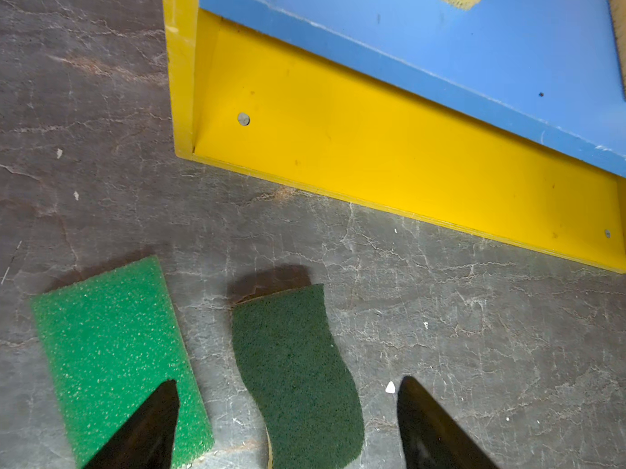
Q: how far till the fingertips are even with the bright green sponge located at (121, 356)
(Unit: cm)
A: 6.2 cm.
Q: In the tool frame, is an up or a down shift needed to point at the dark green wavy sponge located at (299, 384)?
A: Down.
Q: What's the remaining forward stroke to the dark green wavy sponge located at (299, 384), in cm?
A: 7.1 cm.
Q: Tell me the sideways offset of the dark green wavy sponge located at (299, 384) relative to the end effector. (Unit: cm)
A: 0.7 cm to the right.
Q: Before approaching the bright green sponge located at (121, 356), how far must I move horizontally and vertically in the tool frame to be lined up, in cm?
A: 9.6 cm to the left; 5.6 cm down.
